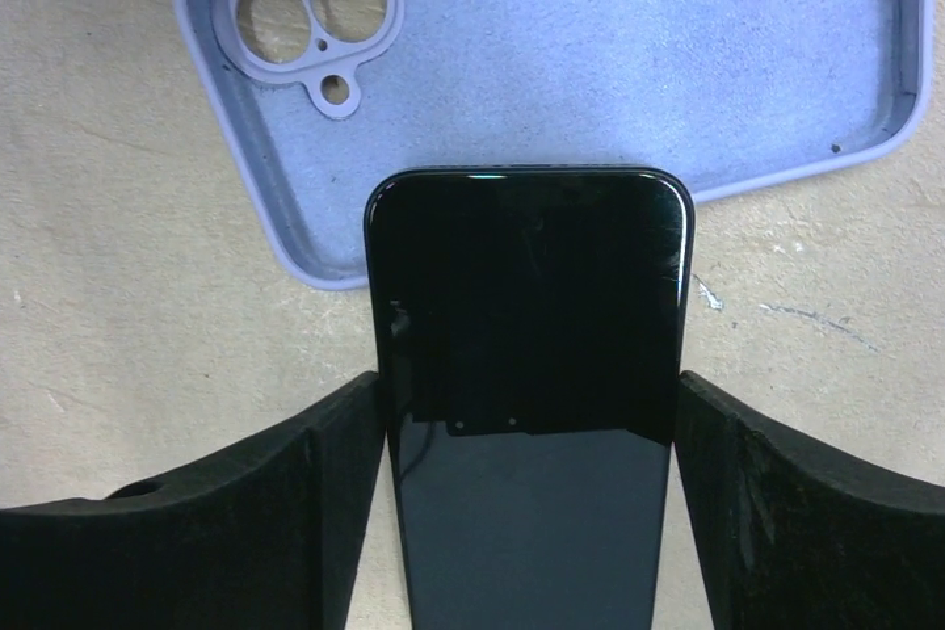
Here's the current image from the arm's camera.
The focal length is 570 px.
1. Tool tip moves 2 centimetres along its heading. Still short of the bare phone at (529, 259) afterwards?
no
